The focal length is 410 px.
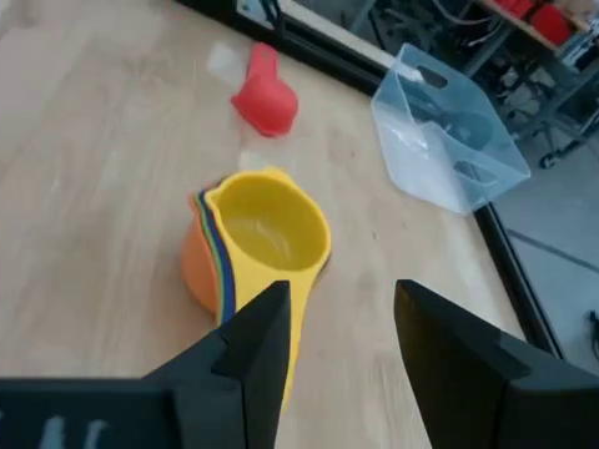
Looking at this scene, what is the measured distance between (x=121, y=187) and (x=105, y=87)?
3.86 inches

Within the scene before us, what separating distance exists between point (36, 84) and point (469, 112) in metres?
0.484

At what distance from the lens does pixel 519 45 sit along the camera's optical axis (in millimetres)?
3089

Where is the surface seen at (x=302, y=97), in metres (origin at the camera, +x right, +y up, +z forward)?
(0.004, 0.139, 0.446)

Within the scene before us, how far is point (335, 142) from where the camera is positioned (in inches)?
16.60

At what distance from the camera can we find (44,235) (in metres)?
0.217

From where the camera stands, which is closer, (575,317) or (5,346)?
(5,346)

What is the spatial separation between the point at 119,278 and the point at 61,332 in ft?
0.131

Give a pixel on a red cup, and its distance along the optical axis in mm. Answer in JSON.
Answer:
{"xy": [265, 102], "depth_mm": 365}

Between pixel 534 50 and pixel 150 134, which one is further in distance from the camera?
pixel 534 50

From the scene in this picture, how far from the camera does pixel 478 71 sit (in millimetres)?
3439

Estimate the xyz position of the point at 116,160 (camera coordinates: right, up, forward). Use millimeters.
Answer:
(-122, 43, 271)

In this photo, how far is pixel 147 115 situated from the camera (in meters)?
0.312

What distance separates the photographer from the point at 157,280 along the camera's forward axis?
0.234 metres

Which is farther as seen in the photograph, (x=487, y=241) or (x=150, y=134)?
(x=487, y=241)

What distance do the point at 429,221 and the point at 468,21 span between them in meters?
3.154

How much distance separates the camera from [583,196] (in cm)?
335.7

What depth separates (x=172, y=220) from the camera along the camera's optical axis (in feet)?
0.867
